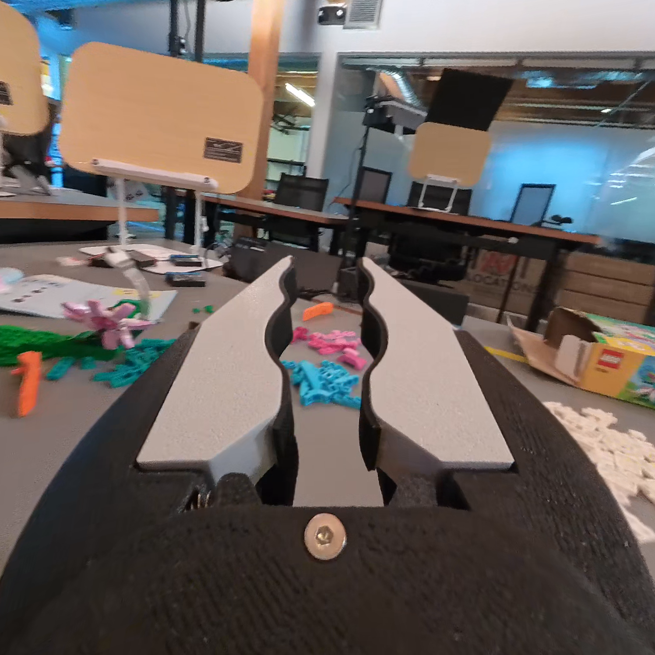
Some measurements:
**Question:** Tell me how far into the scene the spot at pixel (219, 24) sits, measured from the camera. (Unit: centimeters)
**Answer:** 373.1 centimeters

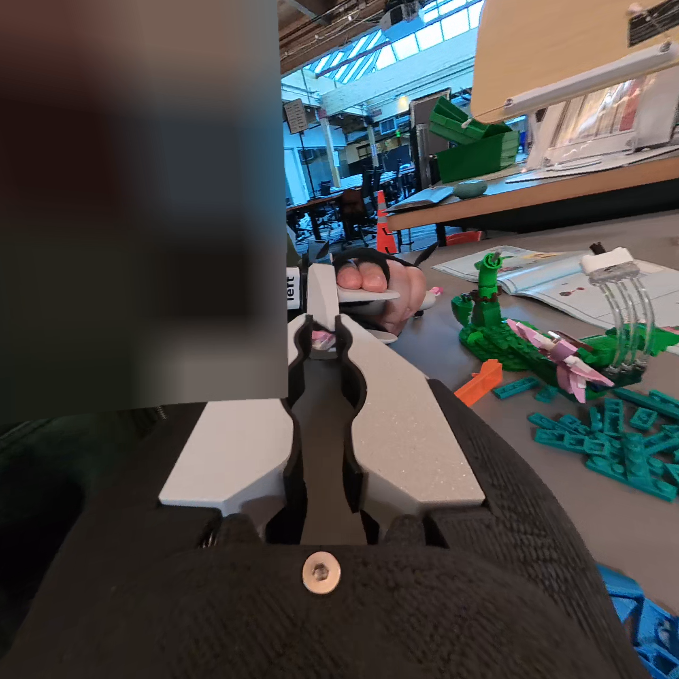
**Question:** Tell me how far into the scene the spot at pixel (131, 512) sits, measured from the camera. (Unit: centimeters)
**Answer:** 6.0 centimeters

